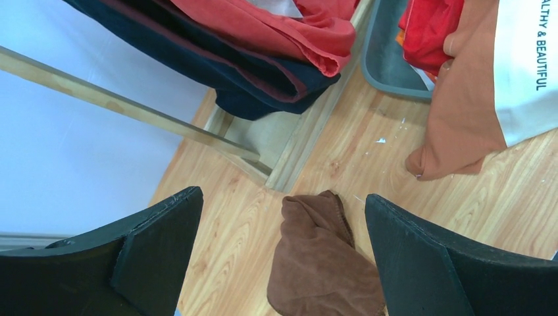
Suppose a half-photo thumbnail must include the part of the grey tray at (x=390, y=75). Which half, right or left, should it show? Right.
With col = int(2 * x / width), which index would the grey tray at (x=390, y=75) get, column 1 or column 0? Column 1.
